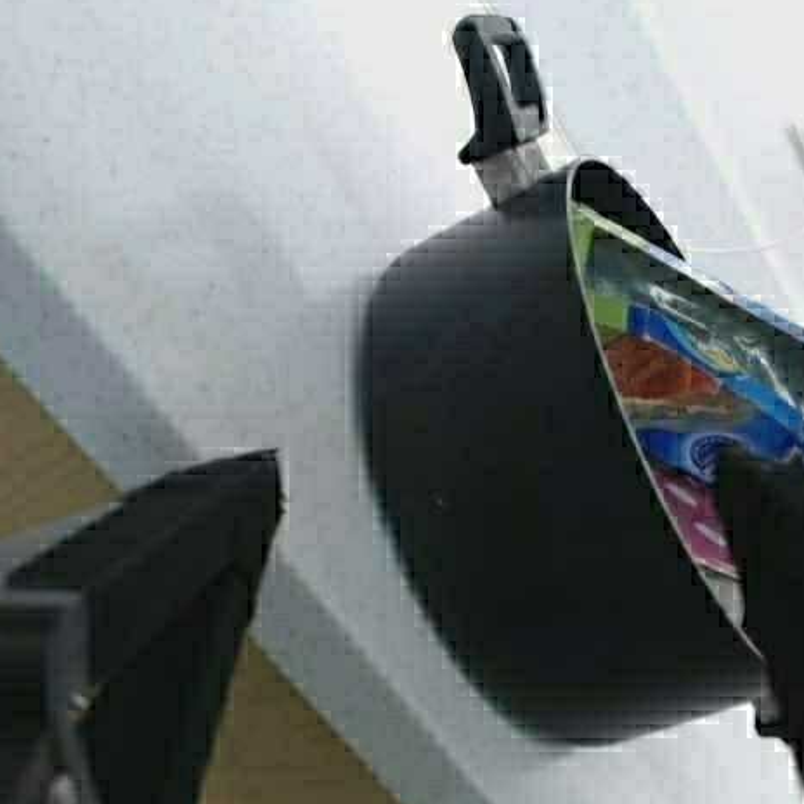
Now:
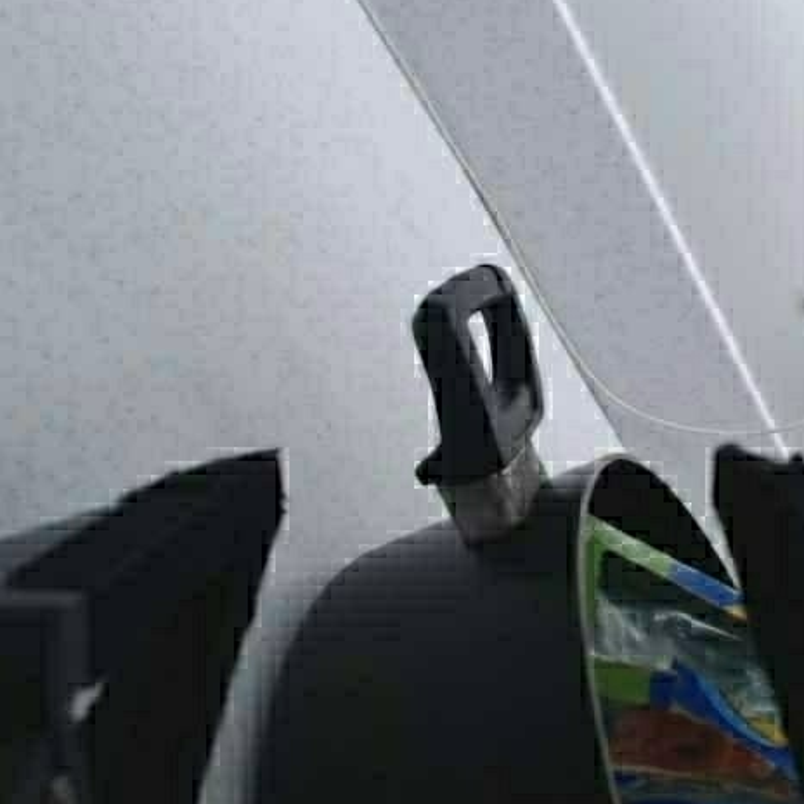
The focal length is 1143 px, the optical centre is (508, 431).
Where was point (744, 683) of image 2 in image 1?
[700, 331]
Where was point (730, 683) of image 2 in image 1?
[689, 327]
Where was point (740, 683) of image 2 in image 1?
[697, 329]
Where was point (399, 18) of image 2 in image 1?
out of view
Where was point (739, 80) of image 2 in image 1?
out of view
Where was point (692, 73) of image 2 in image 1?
out of view
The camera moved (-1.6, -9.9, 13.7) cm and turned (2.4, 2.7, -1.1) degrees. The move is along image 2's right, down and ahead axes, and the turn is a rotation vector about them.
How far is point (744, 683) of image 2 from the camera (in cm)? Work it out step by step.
Same point in image 1: (700, 331)
Lens distortion: small
Without the rotation = (700, 331) rotated by (-2.4, -2.7, 1.1) degrees = (646, 383)
Shift in y = 383 - 683 = -300 px
Pixels from centre = 383 - 431 = -48 px
Depth = (focal length · move down - pixels from centre · move ahead) / shift = (1143 · (-9.9) - (-48) · 13.7) / (-300) = (-11315.7 - (-657.6)) / (-300) = -10658.1 / (-300) = 35.5 cm
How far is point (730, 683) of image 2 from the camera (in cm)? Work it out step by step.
Same point in image 1: (689, 327)
Lens distortion: small
Without the rotation = (689, 327) rotated by (-2.4, -2.7, 1.1) degrees = (635, 379)
Shift in y = 379 - 683 = -304 px
Pixels from centre = 379 - 431 = -52 px
Depth = (focal length · move down - pixels from centre · move ahead) / shift = (1143 · (-9.9) - (-52) · 13.7) / (-304) = (-11315.7 - (-712.4)) / (-304) = -10603.3 / (-304) = 34.9 cm
